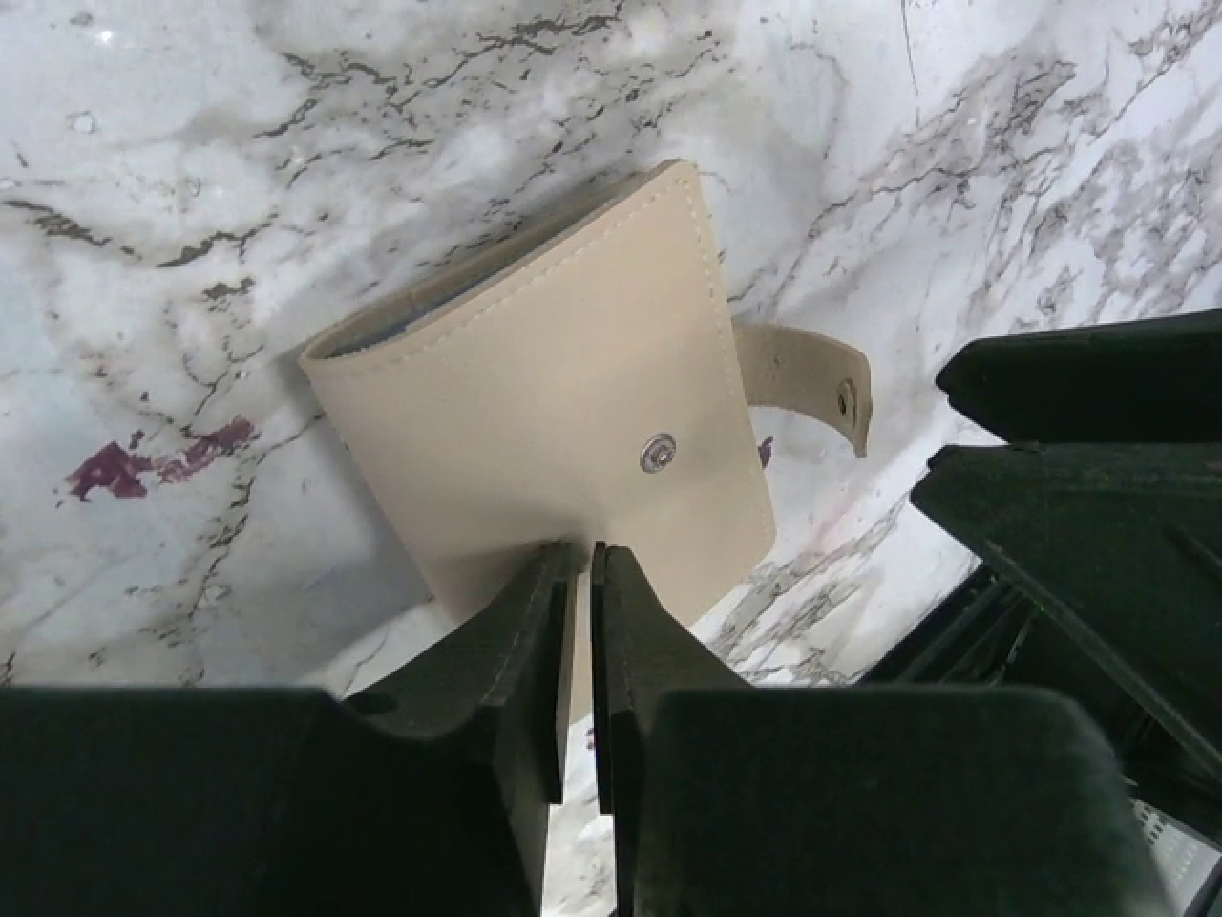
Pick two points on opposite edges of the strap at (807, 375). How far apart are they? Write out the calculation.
Physical size ≈ 1.9 cm
Endpoints: (791, 410), (825, 337)
Size in pixels = √((825 − 791)² + (410 − 337)²) = 81 px
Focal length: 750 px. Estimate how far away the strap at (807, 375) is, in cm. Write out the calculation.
Depth = focal length × physical size ÷ size in pixels = 750 × 1.9 ÷ 81 = 17.6 cm
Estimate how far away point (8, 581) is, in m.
0.10
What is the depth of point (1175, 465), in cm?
10.6
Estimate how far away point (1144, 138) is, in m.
0.30
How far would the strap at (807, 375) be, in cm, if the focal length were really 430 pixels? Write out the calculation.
Depth = focal length × physical size ÷ size in pixels = 430 × 1.9 ÷ 81 = 10.1 cm
